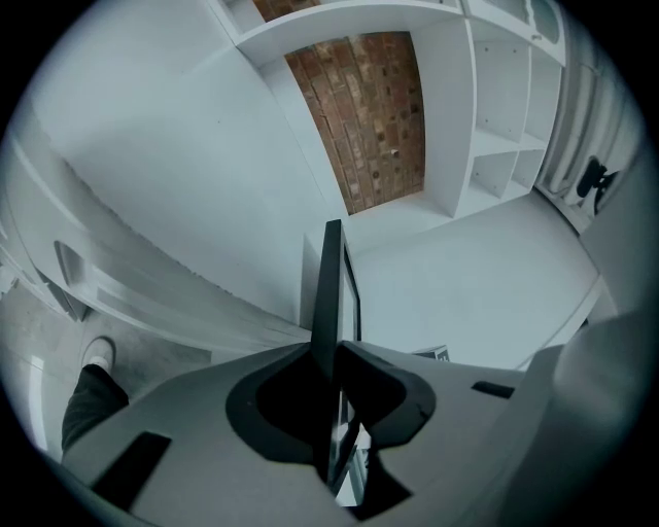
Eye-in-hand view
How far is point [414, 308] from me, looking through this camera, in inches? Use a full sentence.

The z-distance from the camera to point [414, 308] is 29.1 in.

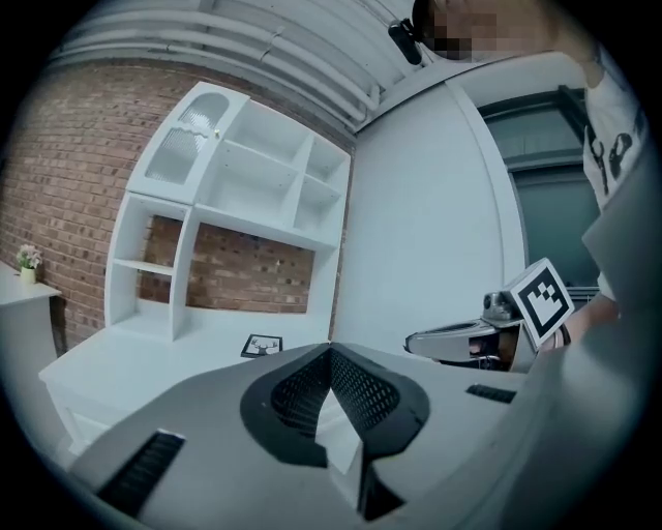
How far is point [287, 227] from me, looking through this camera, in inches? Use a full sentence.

The z-distance from the camera to point [287, 227] is 27.1 in.

